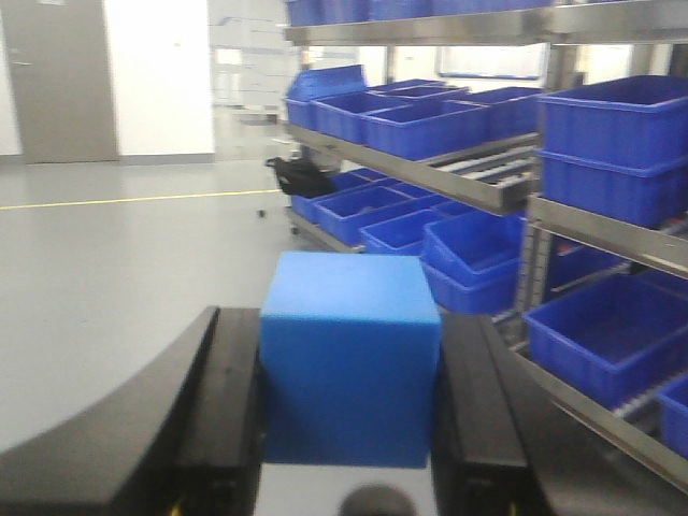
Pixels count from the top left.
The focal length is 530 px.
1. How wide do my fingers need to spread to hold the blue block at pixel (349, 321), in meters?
~0.031m
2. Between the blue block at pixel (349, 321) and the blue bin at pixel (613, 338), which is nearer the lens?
The blue block
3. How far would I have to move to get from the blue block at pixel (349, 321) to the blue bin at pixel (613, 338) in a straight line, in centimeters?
~182.1cm
